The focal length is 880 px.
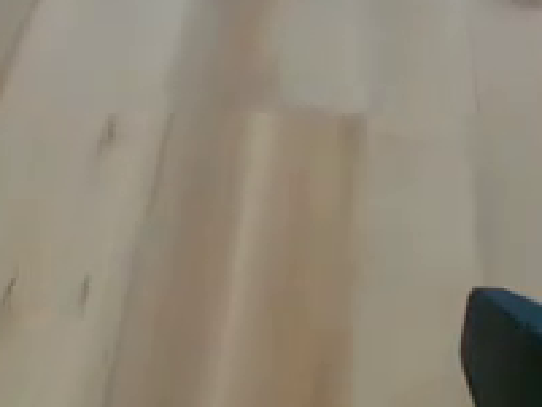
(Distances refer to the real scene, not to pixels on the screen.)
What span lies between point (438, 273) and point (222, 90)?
123 millimetres

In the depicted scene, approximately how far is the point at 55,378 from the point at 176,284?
0.181ft

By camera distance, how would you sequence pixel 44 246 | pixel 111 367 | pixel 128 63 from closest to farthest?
pixel 111 367 → pixel 44 246 → pixel 128 63

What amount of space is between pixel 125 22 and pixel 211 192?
0.11 meters

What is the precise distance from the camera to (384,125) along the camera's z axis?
0.37 meters

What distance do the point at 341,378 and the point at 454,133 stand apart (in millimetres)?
125

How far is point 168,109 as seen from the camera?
371 millimetres

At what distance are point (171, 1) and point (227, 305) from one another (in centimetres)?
17.6

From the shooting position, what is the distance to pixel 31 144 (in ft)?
1.16

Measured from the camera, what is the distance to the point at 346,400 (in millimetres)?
289

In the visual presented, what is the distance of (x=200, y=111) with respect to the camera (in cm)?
37.1

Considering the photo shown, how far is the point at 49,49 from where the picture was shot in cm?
39.3

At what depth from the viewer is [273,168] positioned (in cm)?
35.2

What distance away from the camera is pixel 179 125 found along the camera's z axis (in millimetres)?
365

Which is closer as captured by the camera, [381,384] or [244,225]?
[381,384]

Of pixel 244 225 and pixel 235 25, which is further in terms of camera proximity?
pixel 235 25

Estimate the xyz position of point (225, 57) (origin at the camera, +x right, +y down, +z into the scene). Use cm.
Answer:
(-2.2, -6.6, 39.3)

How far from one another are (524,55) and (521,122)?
4.3 centimetres

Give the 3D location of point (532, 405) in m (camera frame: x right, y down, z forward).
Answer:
(0.027, 0.021, 0.097)

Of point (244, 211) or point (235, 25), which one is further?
point (235, 25)

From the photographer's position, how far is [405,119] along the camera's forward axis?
1.222ft

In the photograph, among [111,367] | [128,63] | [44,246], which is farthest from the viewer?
[128,63]

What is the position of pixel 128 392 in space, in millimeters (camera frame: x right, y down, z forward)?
(-48, 62, 286)
